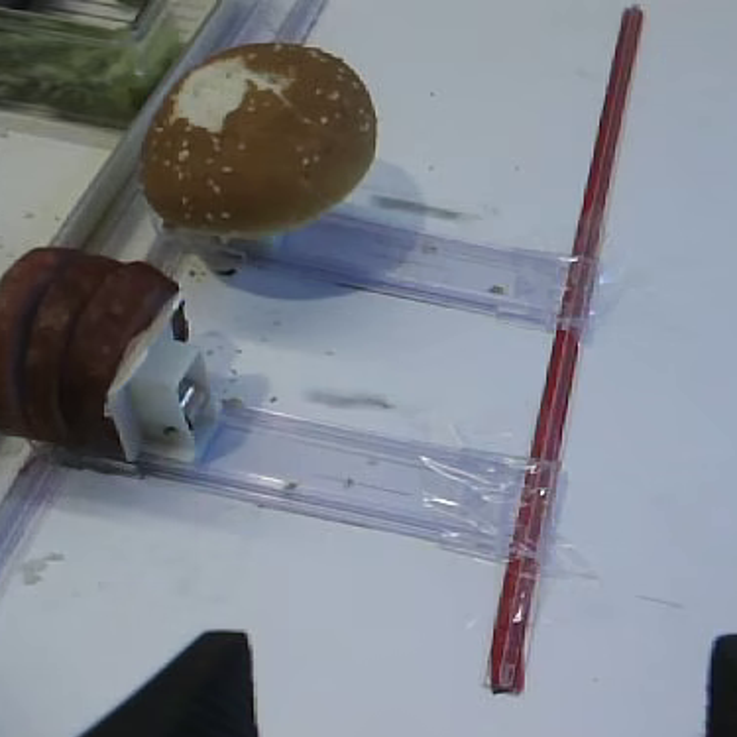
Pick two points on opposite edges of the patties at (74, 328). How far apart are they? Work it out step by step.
Real size ≈ 6.1 cm
Edges: (44, 443), (94, 257)
Apparent size = sqrt((94 - 44)^2 + (443 - 257)^2) = 193 px
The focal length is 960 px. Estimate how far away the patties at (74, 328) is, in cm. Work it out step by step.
Depth = focal length * real size / apparent size = 960 * 6.1 / 193 = 30.3 cm
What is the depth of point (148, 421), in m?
0.312
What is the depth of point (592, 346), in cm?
38.3
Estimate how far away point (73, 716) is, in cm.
28.1
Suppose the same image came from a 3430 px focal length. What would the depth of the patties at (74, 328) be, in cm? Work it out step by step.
Depth = focal length * real size / apparent size = 3430 * 6.1 / 193 = 108.4 cm
